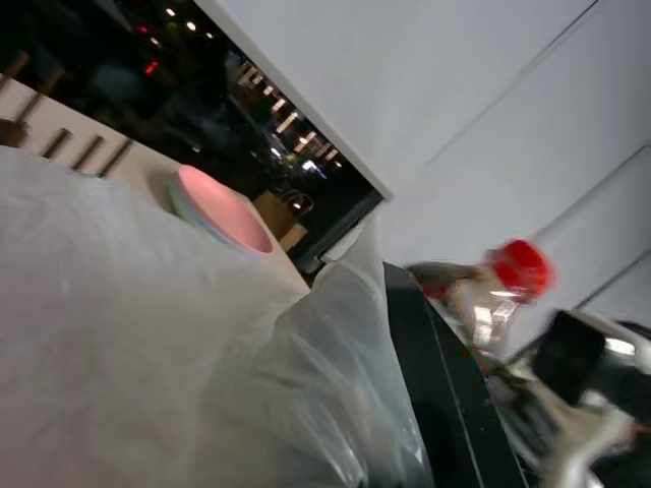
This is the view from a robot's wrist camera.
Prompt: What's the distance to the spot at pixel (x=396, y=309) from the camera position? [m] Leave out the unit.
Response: 0.072

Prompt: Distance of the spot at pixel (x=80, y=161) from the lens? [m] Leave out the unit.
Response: 0.399

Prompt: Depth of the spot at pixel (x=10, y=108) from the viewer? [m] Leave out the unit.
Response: 0.378

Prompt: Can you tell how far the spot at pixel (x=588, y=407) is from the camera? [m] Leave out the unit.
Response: 0.187

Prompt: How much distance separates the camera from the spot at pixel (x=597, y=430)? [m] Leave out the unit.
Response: 0.185

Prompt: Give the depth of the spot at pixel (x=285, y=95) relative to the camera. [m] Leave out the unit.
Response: 0.942

